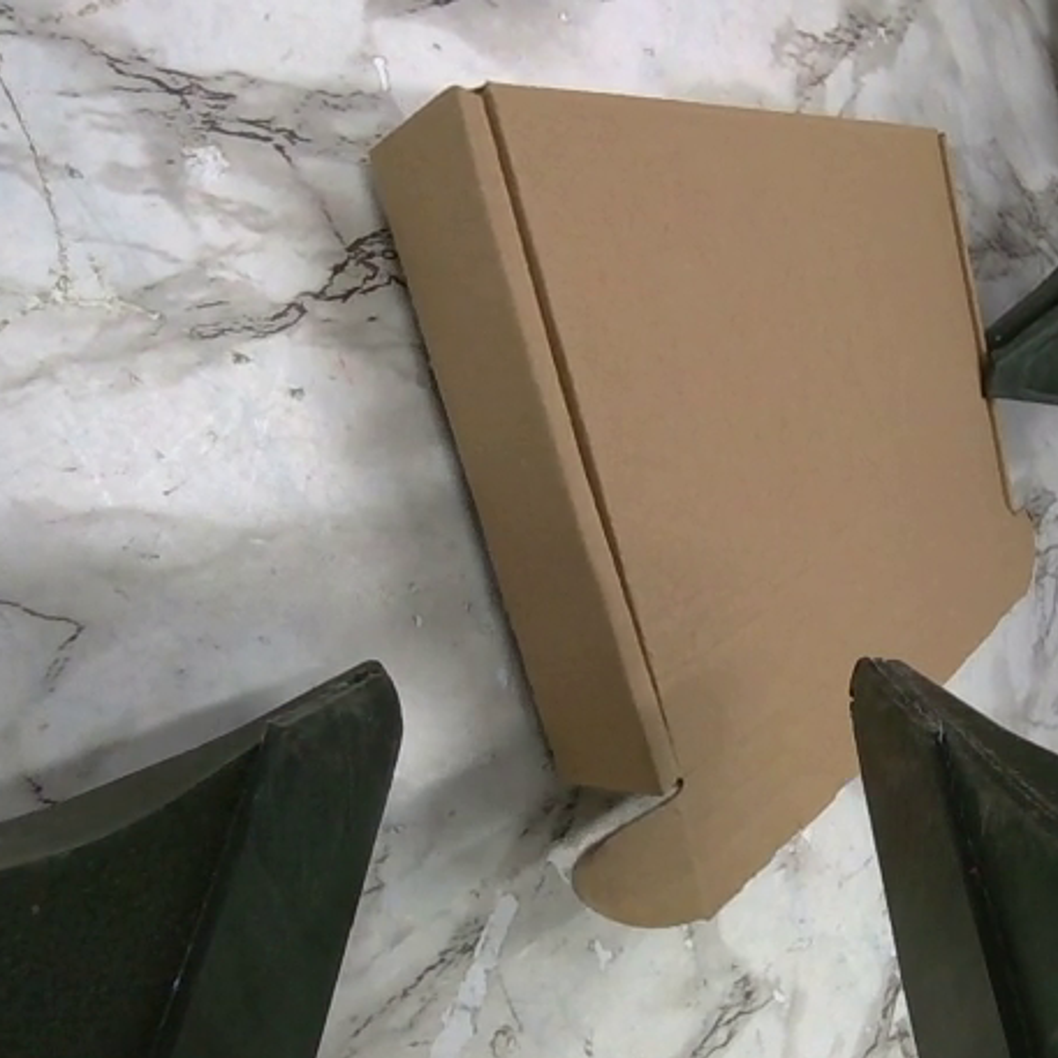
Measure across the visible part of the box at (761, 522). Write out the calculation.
Real size: about 16.0 cm
Edges: (641, 101), (837, 789)
Apparent size = sqrt((837 - 641)^2 + (789 - 101)^2) = 715 px
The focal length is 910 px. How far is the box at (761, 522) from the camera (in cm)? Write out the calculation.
Depth = focal length * real size / apparent size = 910 * 16.0 / 715 = 20.4 cm
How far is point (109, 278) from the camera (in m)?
0.142
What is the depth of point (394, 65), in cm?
18.1
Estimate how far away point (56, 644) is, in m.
0.134
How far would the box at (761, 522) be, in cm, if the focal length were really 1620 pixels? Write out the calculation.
Depth = focal length * real size / apparent size = 1620 * 16.0 / 715 = 36.3 cm
